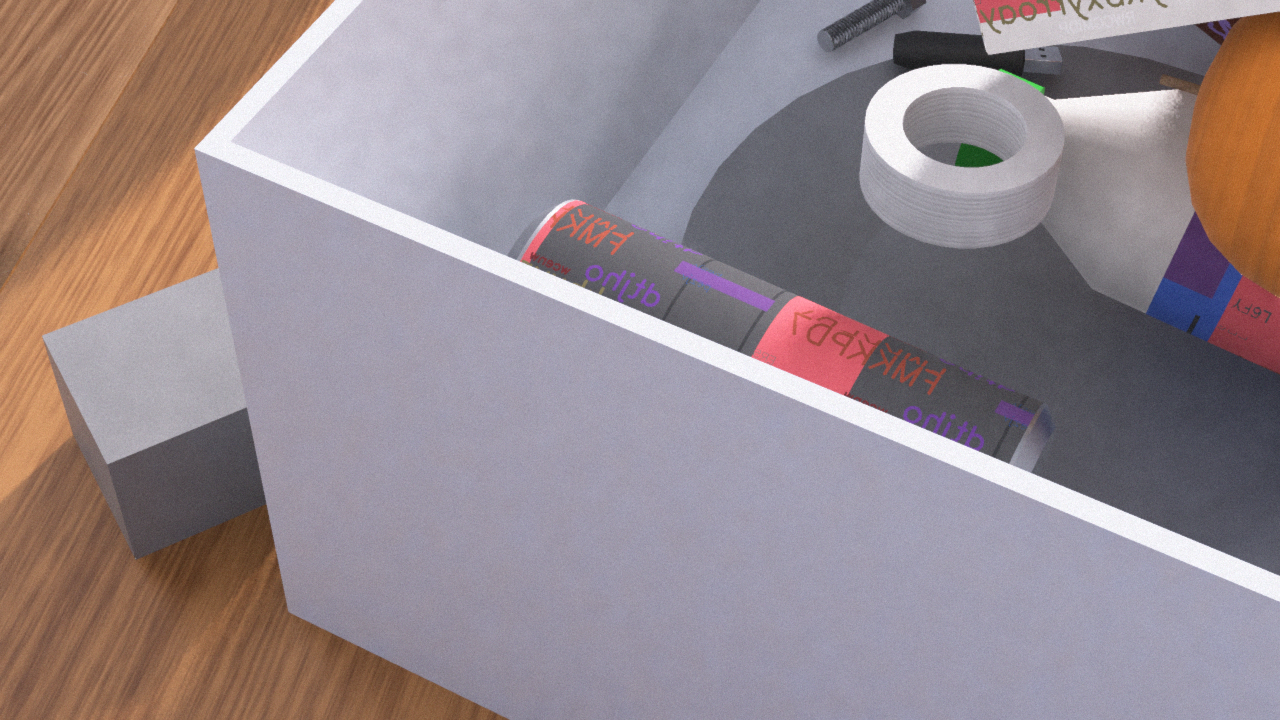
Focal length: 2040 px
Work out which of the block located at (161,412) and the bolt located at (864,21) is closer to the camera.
The block.
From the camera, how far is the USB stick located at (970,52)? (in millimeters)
634 millimeters.
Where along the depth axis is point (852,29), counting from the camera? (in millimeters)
666 millimeters.
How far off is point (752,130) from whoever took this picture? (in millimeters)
647 millimeters.
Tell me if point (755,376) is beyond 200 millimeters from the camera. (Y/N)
Y.
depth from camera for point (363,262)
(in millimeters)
401 millimeters.
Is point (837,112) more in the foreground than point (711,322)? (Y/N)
N.
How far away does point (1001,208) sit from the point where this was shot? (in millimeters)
511 millimeters.
